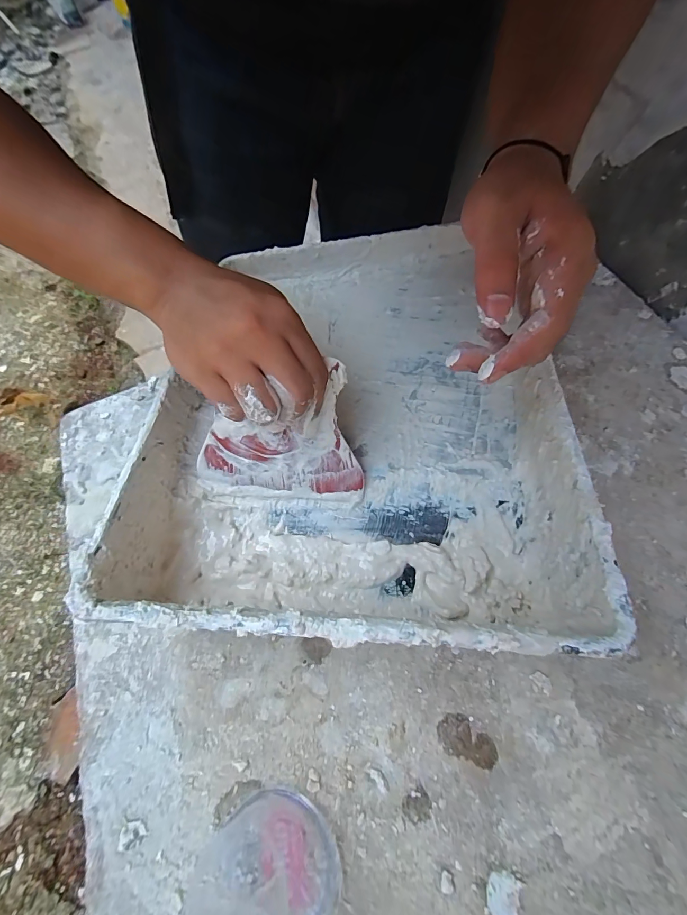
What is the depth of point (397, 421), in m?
0.251
